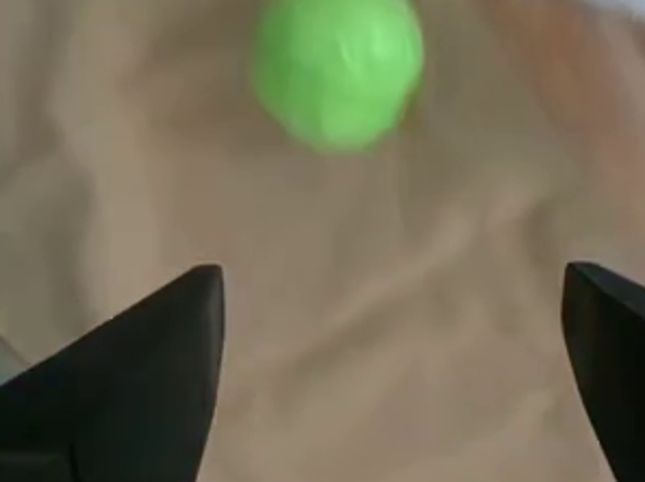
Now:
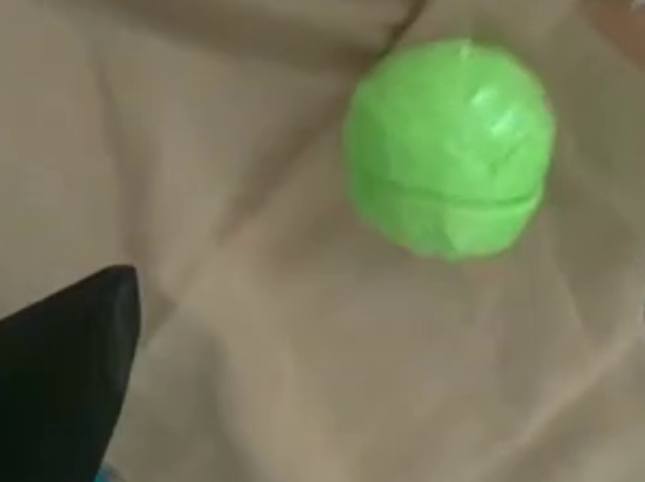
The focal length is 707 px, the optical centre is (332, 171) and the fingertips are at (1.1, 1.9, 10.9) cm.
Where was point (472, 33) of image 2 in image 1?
out of view
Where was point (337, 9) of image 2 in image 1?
out of view
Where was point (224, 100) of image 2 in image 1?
out of view
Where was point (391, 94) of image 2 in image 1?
out of view
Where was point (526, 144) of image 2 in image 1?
[398, 65]
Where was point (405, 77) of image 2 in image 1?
out of view
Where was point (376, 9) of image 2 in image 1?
out of view
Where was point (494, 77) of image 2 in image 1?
[387, 7]
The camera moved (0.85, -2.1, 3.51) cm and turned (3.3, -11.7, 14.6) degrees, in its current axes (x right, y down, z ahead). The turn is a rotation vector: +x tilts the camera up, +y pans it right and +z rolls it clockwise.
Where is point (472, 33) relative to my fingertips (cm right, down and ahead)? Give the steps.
In image 1: out of view, so can't triangulate
Depth by eye ≈ 17.2 cm
Right of the camera = (x - centre x) × depth / focal length = (472 - 332) × 17.2 / 707 = 3.4 cm
Down from the camera = (y - centre y) × depth / focal length = (33 - 171) × 17.2 / 707 = -3.4 cm
From the fingertips = (right, down, depth) - fingertips = (3.4, -3.4, 17.2) - (1.1, 1.9, 10.9) = (2.3, -5.3, 6.3) cm
Between the fingers? no
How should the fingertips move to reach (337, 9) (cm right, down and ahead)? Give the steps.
In image 1: out of view, so can't triangulate
Depth by eye ≈ 17.7 cm
Right of the camera = (x - centre x) × depth / focal length = (337 - 332) × 17.7 / 707 = 0.1 cm
Down from the camera = (y - centre y) × depth / focal length = (9 - 171) × 17.7 / 707 = -4.1 cm
From the fingertips = (right, down, depth) - fingertips = (0.1, -4.1, 17.7) - (1.1, 1.9, 10.9) = (-1.0, -6.0, 6.8) cm
Between the fingers? no
